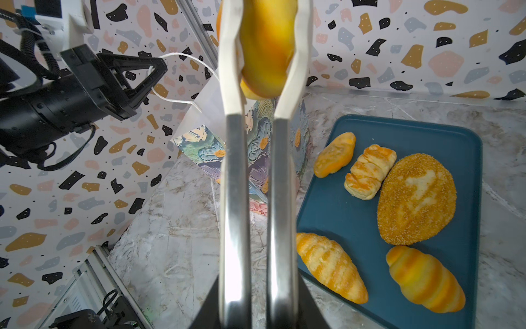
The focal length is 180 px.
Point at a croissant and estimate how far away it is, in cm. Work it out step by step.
Position in the image: (330, 266)
Edges: (317, 280), (348, 254)
Size in the image = sqrt((348 - 317)^2 + (280 - 254)^2) = 40 px
True size ≈ 6.6 cm
Depth = focal length * true size / size in the image = 180 * 6.6 / 40 = 29.7 cm
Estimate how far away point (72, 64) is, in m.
0.209
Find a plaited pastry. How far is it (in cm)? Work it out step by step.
Position in the image: (370, 170)
Edges: (354, 196), (382, 147)
Size in the image = sqrt((382 - 354)^2 + (196 - 147)^2) = 56 px
True size ≈ 11.1 cm
Depth = focal length * true size / size in the image = 180 * 11.1 / 56 = 35.7 cm
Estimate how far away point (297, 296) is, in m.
0.057
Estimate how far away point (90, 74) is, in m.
0.216
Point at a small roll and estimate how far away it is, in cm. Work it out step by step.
Position in the image: (336, 153)
Edges: (316, 175), (355, 137)
Size in the image = sqrt((355 - 316)^2 + (175 - 137)^2) = 54 px
True size ≈ 12.4 cm
Depth = focal length * true size / size in the image = 180 * 12.4 / 54 = 41.3 cm
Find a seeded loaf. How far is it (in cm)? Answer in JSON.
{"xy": [417, 199], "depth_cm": 29.4}
